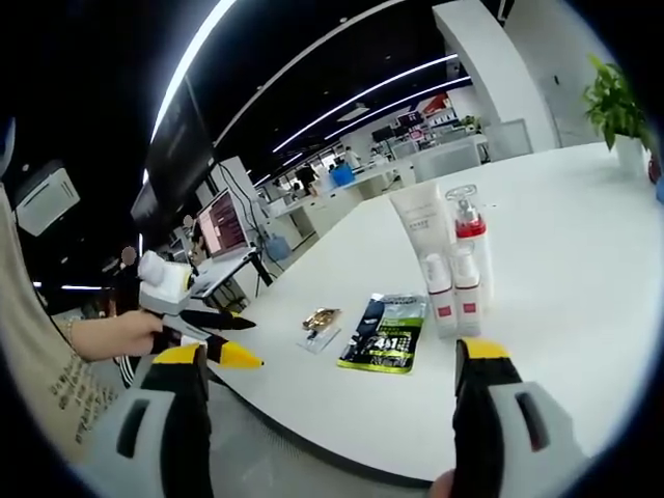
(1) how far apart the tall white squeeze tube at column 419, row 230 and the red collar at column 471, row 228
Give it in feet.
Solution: 0.2 feet
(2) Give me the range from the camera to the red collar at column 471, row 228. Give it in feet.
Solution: 0.7 feet
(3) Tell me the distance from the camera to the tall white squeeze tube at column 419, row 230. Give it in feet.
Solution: 0.8 feet
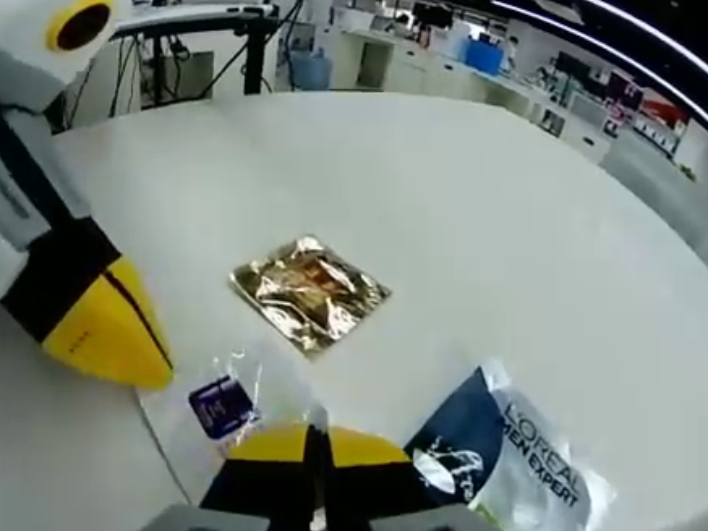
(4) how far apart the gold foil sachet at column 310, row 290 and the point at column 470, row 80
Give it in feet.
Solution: 8.3 feet
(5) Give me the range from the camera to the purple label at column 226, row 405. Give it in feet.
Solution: 0.4 feet
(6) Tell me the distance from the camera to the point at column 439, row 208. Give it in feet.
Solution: 0.9 feet
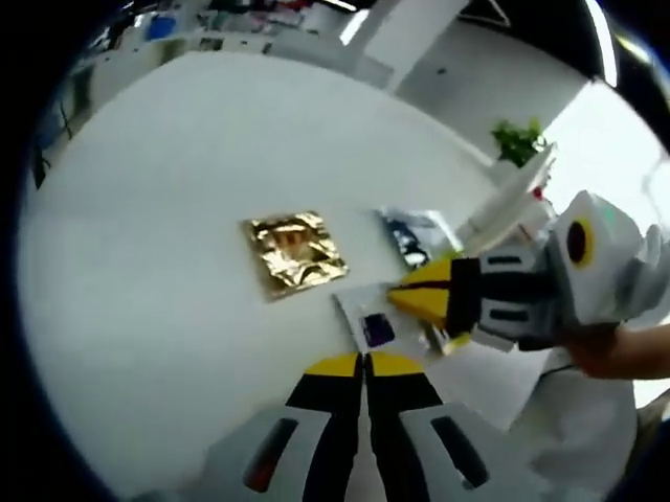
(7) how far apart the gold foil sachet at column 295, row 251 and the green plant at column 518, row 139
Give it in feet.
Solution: 3.4 feet
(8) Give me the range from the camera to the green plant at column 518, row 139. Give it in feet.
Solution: 2.2 feet
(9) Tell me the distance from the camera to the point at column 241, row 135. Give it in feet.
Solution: 0.6 feet
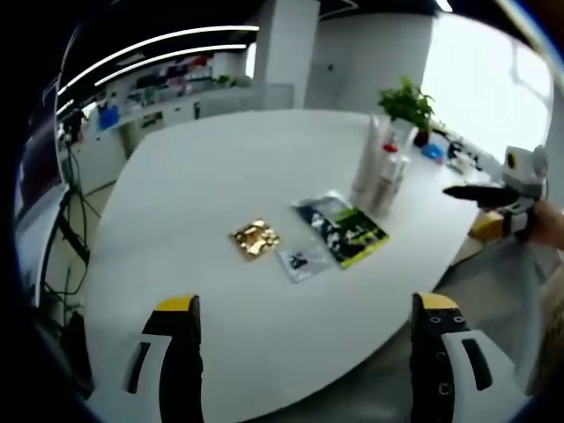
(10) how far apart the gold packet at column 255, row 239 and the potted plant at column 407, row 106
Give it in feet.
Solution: 3.4 feet
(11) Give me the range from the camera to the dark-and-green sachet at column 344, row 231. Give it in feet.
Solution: 1.0 feet
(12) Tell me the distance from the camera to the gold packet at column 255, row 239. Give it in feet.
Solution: 0.9 feet
